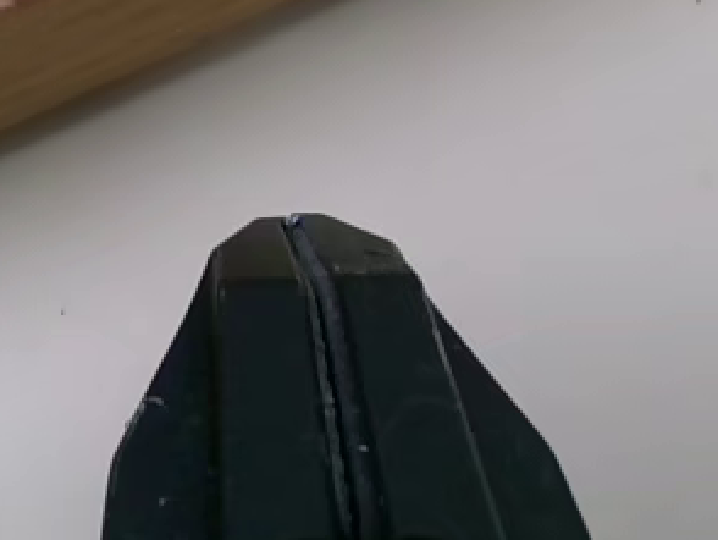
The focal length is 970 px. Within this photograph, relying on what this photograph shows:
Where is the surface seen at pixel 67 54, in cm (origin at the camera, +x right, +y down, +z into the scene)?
(-4.0, -2.9, 12.6)

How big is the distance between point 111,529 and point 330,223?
0.037 metres

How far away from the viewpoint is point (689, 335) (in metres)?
0.131

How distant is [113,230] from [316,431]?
75mm

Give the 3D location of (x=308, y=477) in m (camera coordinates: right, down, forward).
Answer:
(-0.003, 0.013, 0.063)

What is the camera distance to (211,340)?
7.4 centimetres

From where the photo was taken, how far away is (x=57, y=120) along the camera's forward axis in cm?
13.9

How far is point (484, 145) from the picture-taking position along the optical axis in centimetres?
14.0

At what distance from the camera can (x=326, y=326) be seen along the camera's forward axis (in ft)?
0.242

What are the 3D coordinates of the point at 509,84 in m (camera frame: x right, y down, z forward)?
(0.022, -0.027, 0.144)

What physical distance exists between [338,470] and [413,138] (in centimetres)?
8.2

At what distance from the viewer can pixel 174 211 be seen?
134 mm

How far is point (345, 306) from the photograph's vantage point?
7.4 centimetres

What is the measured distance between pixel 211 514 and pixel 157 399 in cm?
1.2

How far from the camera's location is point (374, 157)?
0.139 metres

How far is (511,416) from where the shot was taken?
73mm
